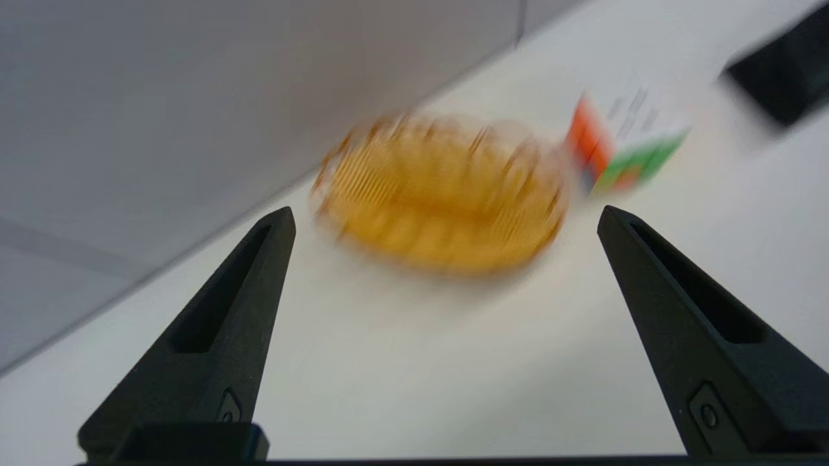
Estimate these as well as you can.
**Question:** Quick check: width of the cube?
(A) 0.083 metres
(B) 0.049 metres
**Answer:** A

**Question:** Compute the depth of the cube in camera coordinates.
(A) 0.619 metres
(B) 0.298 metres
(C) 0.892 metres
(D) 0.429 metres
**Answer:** B

